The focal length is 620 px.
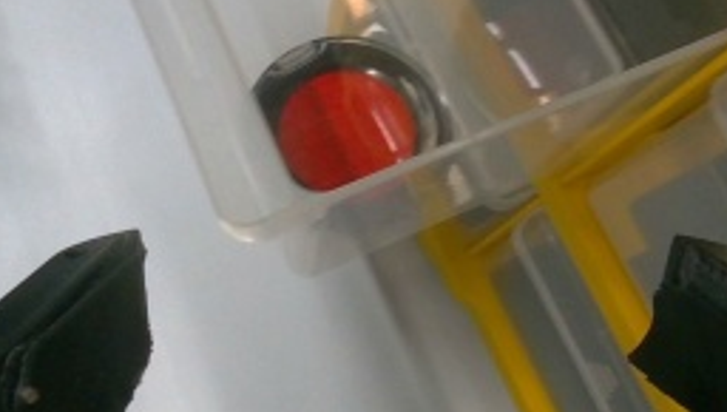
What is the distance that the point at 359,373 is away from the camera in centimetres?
28.4

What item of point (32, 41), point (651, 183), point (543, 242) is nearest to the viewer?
point (651, 183)

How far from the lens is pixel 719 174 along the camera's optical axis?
0.141m

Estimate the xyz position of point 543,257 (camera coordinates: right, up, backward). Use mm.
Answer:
(59, -17, -206)

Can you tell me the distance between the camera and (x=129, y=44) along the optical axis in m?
0.319

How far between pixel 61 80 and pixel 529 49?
0.774 feet

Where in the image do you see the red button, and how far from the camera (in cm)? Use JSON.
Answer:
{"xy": [350, 129], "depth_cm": 19.0}

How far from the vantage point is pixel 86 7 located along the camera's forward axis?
32.2cm

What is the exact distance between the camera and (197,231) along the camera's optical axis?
0.963 feet

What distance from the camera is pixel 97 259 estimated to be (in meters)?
0.081

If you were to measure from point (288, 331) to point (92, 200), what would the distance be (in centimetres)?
11.3

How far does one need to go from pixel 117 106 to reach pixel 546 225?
0.716 ft

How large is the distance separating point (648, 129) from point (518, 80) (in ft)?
0.165

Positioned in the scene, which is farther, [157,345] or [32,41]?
[32,41]

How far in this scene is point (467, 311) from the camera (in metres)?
0.290

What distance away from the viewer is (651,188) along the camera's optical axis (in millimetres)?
163

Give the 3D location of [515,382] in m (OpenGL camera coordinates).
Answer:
(0.066, -0.077, -0.271)

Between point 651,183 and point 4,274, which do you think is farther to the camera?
point 4,274
